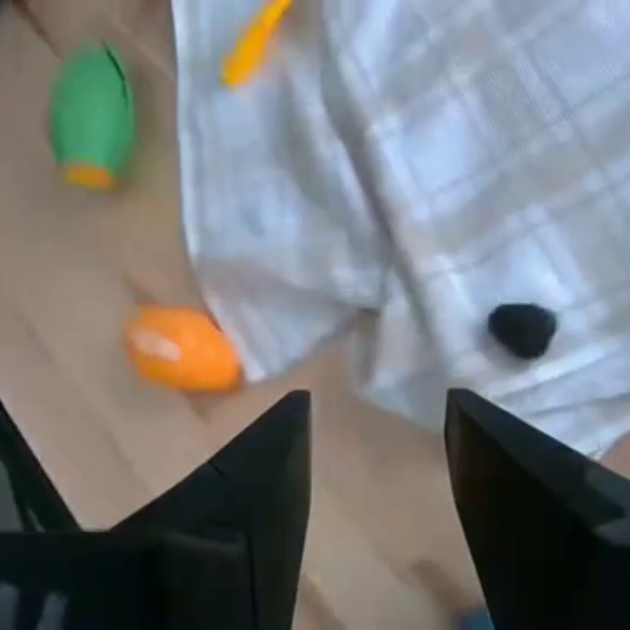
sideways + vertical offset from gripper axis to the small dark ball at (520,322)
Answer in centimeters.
Go 6.8 centimeters to the right and 3.1 centimeters down.
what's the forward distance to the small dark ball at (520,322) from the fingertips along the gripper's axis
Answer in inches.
Approximately 4.9 inches.
